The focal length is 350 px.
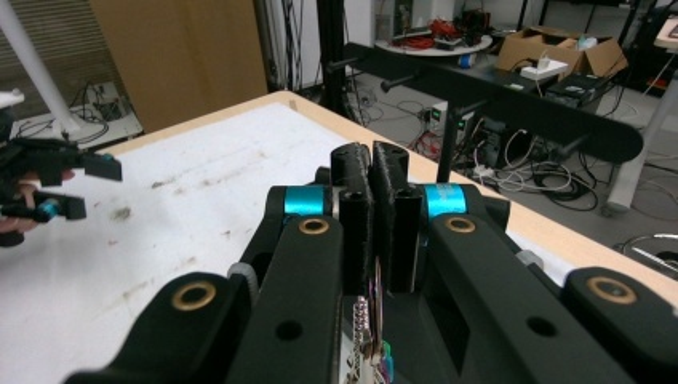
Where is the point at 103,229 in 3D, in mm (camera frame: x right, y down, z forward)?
(-294, 48, 431)

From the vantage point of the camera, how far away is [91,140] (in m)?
1.734

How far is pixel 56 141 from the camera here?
1.224 ft

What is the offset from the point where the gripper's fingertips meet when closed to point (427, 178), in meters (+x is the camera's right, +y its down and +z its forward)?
(0.118, -0.025, 0.382)

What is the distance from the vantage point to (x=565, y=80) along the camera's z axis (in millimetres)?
1524

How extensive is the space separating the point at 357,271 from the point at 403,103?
2261mm

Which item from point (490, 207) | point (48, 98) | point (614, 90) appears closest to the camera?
point (490, 207)

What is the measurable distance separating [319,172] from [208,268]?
157 millimetres

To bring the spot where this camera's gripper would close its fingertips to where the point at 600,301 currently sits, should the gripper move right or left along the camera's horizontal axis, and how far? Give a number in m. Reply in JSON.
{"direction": "right", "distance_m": 0.033}

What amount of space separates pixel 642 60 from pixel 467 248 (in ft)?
9.537

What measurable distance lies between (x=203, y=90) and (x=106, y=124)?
1.843ft

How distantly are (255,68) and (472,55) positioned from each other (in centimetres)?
174.2

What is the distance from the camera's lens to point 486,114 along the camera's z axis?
0.251 metres

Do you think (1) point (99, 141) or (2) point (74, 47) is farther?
(2) point (74, 47)

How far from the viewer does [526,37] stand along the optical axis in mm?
2349

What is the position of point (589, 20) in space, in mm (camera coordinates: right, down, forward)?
(1810, -1239, 2492)

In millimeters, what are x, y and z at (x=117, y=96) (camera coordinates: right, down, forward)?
(-1253, -536, 1955)

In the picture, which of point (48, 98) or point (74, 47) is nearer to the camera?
point (48, 98)

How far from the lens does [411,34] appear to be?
2.708 meters

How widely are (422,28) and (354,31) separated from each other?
0.721 metres

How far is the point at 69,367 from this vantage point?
29.3cm

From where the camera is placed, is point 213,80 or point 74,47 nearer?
point 213,80

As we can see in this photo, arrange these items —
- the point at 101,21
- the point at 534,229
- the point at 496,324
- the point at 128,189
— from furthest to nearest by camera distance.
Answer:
1. the point at 101,21
2. the point at 128,189
3. the point at 534,229
4. the point at 496,324

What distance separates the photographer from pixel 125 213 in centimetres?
45.3

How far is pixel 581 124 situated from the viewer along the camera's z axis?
0.209 meters

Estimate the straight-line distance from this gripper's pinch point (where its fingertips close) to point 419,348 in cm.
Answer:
22.5

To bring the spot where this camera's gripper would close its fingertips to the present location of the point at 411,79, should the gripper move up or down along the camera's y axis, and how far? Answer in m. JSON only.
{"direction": "up", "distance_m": 0.098}
